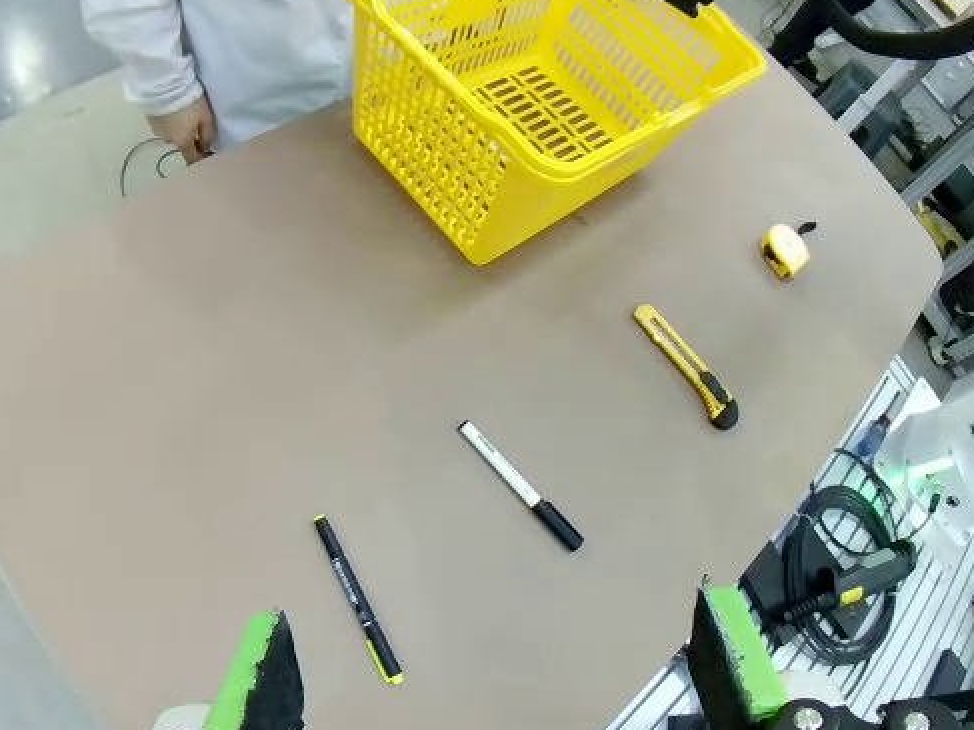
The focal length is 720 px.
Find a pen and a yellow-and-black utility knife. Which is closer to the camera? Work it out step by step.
Pen: at (537, 505), depth ≈ 56.9 cm
Yellow-and-black utility knife: at (719, 405), depth ≈ 65.4 cm
Comparison: 56.9 < 65.4
Closer: pen
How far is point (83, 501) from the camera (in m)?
0.481
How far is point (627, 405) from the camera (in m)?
0.637
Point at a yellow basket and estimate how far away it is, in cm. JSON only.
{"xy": [525, 77], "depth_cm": 76.0}
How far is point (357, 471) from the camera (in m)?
0.547
